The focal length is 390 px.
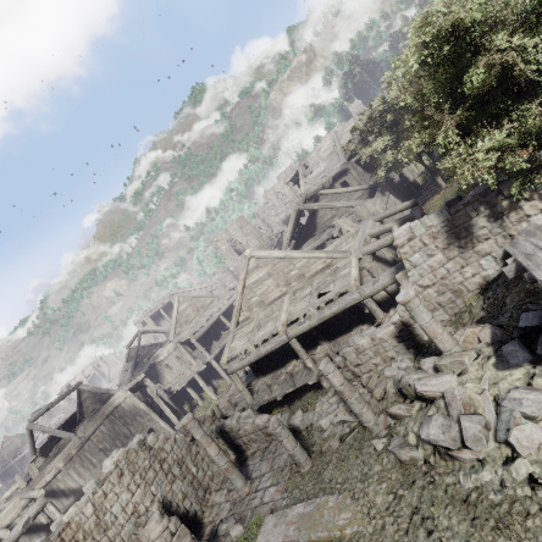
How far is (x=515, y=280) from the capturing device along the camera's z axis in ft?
40.7

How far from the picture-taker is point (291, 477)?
1503 cm

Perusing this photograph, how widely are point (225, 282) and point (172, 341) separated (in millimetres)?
21802

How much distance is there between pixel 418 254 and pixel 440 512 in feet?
24.1

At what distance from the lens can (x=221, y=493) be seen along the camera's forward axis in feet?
58.5

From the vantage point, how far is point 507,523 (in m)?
8.27

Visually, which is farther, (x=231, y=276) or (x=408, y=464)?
(x=231, y=276)

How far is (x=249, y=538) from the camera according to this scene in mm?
14067

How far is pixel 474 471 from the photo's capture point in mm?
9447

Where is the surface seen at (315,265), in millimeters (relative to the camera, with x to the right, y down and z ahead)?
(2112, -331, 19747)

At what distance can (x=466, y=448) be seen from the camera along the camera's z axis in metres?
9.92

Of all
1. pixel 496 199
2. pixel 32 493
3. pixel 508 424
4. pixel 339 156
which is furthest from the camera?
pixel 339 156

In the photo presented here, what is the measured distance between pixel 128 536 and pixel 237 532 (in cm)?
414

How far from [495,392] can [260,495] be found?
10.2 m

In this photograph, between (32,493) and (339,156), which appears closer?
(32,493)

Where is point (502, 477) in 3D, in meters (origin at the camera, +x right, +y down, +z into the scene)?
(4.75, 4.28, 8.86)

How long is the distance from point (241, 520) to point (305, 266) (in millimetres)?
11226

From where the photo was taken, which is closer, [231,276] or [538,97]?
[538,97]

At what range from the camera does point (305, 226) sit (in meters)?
33.9

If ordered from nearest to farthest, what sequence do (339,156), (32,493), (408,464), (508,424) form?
(508,424) < (408,464) < (32,493) < (339,156)

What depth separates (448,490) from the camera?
9.76 m

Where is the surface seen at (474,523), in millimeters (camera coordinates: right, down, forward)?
(4131, 5179, 8768)

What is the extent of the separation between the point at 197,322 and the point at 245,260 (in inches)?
744
